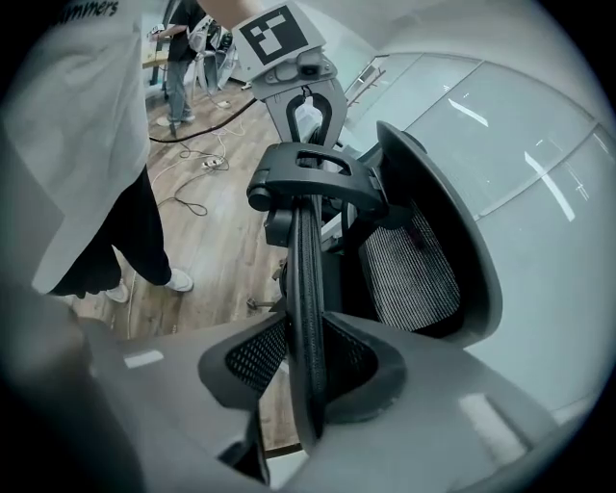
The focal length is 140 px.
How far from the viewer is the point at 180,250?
0.71m

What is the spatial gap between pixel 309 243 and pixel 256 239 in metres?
0.98

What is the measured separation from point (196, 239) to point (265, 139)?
5.179ft

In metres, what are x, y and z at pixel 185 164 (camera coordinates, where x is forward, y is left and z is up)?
(0.906, 1.024, 0.680)

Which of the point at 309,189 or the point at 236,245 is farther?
the point at 236,245

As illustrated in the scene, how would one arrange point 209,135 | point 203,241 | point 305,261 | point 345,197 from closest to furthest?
point 305,261, point 345,197, point 203,241, point 209,135

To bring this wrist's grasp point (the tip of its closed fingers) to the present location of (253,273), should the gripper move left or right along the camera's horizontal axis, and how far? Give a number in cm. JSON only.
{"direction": "left", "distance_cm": 34.9}

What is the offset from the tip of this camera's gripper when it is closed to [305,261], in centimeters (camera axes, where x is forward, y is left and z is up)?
(0.6, -0.5, 4.1)

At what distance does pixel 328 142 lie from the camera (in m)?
0.17

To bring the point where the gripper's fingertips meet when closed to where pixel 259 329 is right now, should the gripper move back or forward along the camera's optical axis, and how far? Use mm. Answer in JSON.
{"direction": "back", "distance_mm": 30}

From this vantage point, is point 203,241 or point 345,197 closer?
point 345,197

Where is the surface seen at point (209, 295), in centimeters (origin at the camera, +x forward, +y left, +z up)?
(71.8, 56.5, -28.5)

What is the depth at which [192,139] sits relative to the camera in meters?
1.02

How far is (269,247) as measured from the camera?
1048 mm

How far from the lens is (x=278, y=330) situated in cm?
9.2

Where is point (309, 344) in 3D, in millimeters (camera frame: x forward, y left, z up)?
(87, -1, -67)

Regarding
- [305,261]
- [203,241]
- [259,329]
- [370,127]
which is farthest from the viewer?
[370,127]

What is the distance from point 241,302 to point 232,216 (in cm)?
61.2

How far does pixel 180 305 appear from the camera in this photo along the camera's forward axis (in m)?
0.61

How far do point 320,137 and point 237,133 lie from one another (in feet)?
6.23

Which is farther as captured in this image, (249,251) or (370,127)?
(370,127)

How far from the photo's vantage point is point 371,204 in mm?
138

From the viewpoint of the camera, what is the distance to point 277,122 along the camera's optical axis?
15.5cm

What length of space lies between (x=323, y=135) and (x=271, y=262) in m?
0.93

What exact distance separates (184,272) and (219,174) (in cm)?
84.9

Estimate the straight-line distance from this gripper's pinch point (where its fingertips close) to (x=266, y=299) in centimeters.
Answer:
87.2

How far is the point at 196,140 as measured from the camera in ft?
3.42
